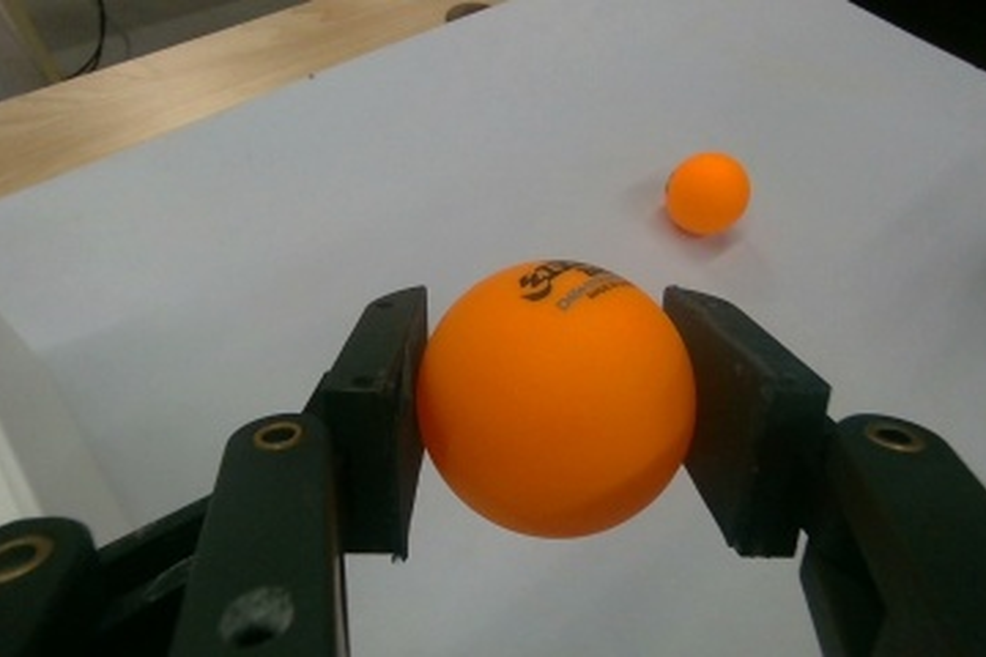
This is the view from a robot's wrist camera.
width (the ball at (708, 184)):
3.8 cm.
